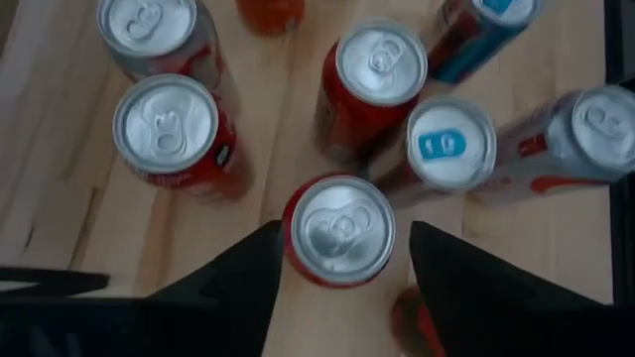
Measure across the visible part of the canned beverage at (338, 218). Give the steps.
Physical size ~ 5.8 cm
Edge pixels: (338, 174), (338, 287)
Apparent size = 287 - 174 = 113 px
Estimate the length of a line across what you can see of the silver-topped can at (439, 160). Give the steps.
Physical size ~ 4.6 cm
Edge pixels: (404, 132), (473, 187)
Apparent size = sqrt((473 - 404)**2 + (187 - 132)**2) = 88 px
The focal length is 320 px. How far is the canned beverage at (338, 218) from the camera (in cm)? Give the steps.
Distance = focal length * physical size / apparent size = 320 * 5.8 / 113 = 16.4 cm
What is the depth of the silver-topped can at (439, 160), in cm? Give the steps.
Distance = focal length * physical size / apparent size = 320 * 4.6 / 88 = 16.7 cm
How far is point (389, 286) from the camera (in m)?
0.28
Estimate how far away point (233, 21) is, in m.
0.32
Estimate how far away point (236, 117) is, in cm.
29.7
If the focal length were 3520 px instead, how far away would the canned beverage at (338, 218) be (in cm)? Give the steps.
Distance = focal length * physical size / apparent size = 3520 * 5.8 / 113 = 180.7 cm
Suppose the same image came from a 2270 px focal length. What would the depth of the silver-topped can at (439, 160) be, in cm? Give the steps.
Distance = focal length * physical size / apparent size = 2270 * 4.6 / 88 = 118.7 cm
